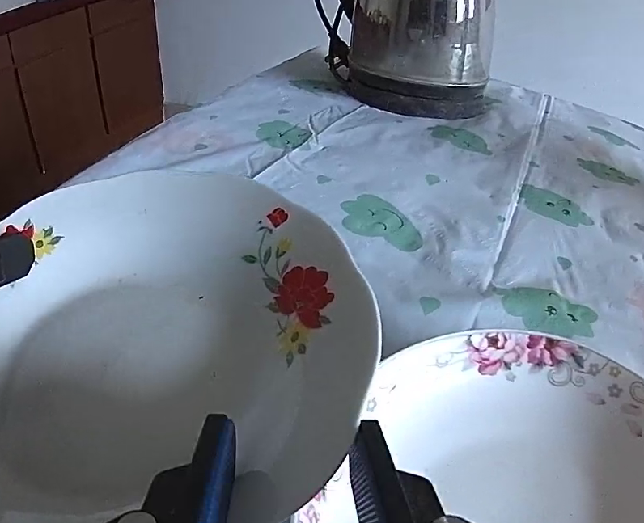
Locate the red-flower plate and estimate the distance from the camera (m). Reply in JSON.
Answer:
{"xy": [153, 344], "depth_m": 0.162}

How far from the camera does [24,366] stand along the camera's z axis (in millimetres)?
150

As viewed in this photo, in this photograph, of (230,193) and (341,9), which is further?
(341,9)

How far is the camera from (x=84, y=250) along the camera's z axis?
0.18 meters

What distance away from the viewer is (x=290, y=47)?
192.9 cm

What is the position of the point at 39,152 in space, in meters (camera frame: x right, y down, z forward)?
(-1.147, -0.473, 1.774)

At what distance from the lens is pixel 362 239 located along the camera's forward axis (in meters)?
0.31

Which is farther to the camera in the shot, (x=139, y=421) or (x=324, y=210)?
(x=324, y=210)

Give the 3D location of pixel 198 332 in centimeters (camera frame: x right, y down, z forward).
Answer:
(-4.2, 2.4, 16.5)

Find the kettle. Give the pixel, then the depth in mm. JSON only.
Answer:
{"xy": [424, 5], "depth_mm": 448}

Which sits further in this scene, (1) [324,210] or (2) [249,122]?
(2) [249,122]

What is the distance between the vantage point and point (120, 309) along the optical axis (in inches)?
6.76

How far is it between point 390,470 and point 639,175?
49.1 cm

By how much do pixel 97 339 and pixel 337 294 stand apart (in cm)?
8.7

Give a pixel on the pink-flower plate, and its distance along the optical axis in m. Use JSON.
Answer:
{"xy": [540, 474], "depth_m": 0.180}

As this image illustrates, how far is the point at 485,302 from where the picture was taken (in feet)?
0.87

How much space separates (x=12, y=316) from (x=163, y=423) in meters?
0.08

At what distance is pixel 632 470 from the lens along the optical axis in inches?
6.71

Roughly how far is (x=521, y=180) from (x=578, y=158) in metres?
0.11

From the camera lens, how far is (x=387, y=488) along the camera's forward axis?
0.09 metres
